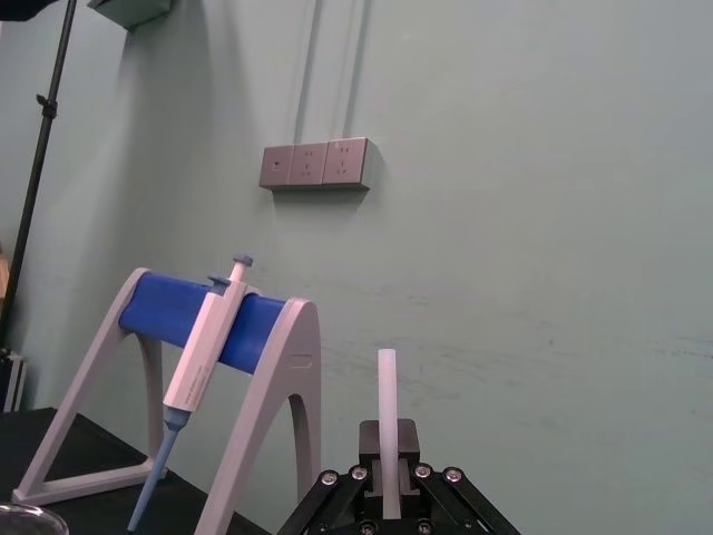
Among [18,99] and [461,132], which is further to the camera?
[18,99]

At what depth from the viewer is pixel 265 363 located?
0.356 meters

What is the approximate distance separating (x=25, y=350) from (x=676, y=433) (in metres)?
1.880

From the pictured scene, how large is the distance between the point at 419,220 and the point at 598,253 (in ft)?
0.939

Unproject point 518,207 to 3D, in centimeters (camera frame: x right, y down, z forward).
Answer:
(24.4, -10.3, 67.6)

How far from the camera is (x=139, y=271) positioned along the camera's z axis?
54.1cm

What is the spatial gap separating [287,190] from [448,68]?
1.282 ft

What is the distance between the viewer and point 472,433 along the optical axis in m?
0.667

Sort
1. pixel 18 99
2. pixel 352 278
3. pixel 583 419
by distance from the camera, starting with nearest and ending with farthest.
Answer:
1. pixel 583 419
2. pixel 352 278
3. pixel 18 99

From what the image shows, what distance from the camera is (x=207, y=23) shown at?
119.4cm

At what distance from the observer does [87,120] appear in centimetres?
151.2

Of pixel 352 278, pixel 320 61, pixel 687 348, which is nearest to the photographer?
pixel 687 348

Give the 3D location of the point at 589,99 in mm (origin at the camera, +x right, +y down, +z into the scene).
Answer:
(338, -258, 642)

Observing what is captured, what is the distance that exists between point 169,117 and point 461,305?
101.1cm

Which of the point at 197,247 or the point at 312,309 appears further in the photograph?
the point at 197,247

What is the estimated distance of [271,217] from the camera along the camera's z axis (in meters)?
0.960

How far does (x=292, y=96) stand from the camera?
0.976 metres

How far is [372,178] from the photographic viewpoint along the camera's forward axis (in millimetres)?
829

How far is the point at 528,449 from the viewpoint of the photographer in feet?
2.041

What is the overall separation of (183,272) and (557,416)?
35.50 inches

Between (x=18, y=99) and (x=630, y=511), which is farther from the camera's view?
(x=18, y=99)

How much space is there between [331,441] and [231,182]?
2.098 ft

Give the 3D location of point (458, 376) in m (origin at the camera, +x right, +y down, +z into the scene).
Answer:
(0.154, 0.160, 0.691)
